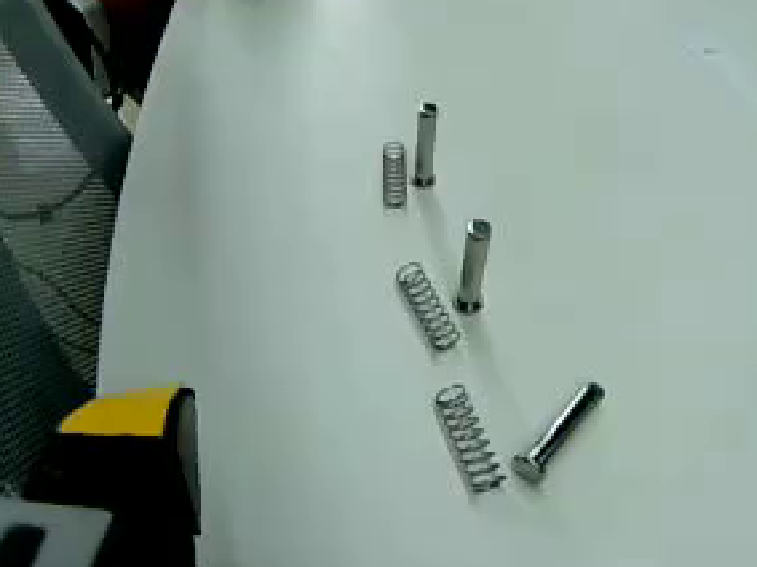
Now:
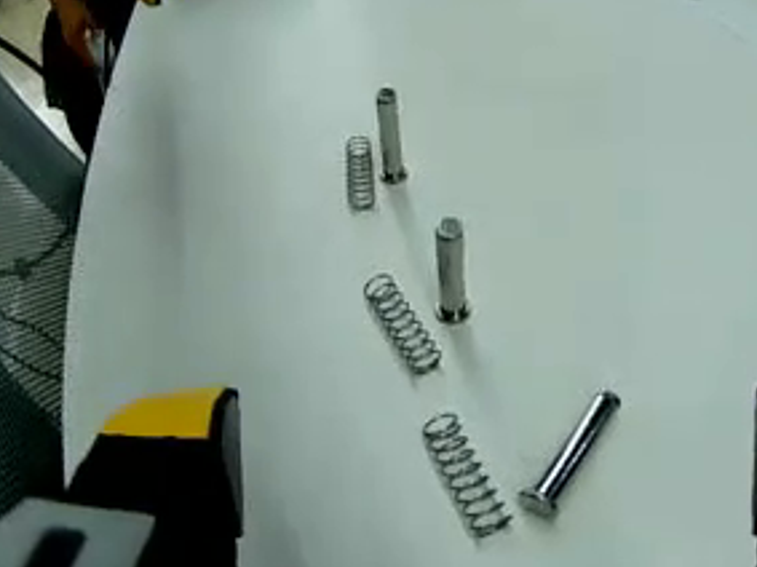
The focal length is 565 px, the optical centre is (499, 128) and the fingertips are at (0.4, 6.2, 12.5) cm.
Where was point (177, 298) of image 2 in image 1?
[218, 267]
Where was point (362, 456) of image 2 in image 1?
[380, 416]
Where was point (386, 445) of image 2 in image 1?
[401, 409]
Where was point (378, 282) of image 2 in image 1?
[409, 269]
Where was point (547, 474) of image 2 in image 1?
[536, 444]
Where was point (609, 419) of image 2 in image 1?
[592, 406]
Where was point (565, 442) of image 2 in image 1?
[553, 420]
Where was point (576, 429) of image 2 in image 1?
[562, 411]
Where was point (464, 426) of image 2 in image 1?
[471, 398]
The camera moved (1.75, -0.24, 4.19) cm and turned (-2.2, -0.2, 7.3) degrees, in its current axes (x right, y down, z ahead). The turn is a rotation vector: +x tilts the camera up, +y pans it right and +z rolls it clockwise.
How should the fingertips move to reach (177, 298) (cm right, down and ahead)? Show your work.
Match in image 1: (218, 267)
Lens distortion: too large to triangulate
Depth ≈ 24.8 cm
Right of the camera ≈ -16.6 cm
Down from the camera ≈ 8.7 cm
From the fingertips = (right, down, depth) - fingertips = (-16.6, 8.7, 24.8) - (0.4, 6.2, 12.5) = (-17.0, 2.5, 12.3) cm
Between the fingers? no
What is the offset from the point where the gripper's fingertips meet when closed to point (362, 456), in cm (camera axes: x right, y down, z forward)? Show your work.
Match in image 1: (380, 416)
Lens distortion: too large to triangulate
Depth ≈ 19.3 cm
Right of the camera ≈ -5.4 cm
Down from the camera ≈ 13.0 cm
From the fingertips = (right, down, depth) - fingertips = (-5.4, 13.0, 19.3) - (0.4, 6.2, 12.5) = (-5.8, 6.8, 6.8) cm
Between the fingers? no
